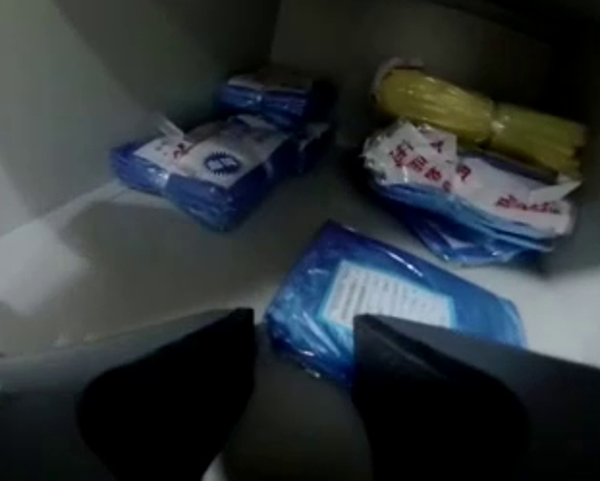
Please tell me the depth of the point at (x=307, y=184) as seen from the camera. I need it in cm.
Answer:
The camera is 23.8 centimeters from the point at (x=307, y=184).
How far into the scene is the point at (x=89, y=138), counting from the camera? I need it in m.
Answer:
0.143 meters from the camera.
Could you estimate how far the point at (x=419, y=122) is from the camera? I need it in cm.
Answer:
Looks like 18.8 centimeters.
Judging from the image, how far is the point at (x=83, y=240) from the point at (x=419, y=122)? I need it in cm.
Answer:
Estimated: 22.4 centimeters.
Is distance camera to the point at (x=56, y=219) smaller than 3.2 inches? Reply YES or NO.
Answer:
NO.
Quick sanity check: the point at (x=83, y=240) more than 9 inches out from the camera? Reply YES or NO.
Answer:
NO.
